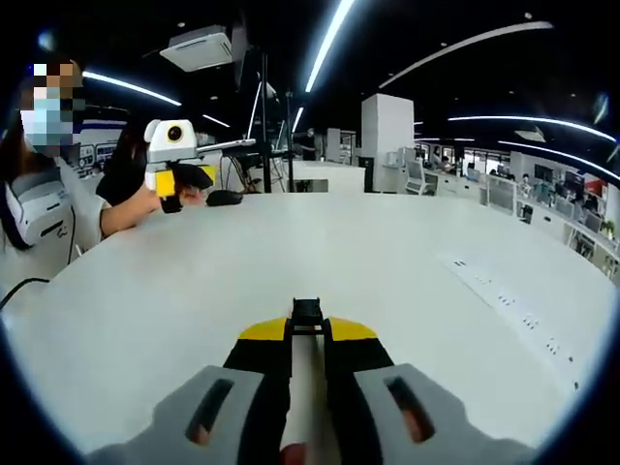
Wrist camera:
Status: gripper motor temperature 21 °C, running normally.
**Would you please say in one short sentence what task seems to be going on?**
Handheld grippers seem to be in use, with one holding a small black object.

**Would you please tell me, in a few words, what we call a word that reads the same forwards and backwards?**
A palindrome

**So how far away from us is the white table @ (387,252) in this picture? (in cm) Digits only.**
24.4

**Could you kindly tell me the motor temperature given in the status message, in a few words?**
21 °C

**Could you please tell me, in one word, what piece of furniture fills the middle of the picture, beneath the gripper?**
Table

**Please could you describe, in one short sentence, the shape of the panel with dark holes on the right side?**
It is a long, narrow strip.

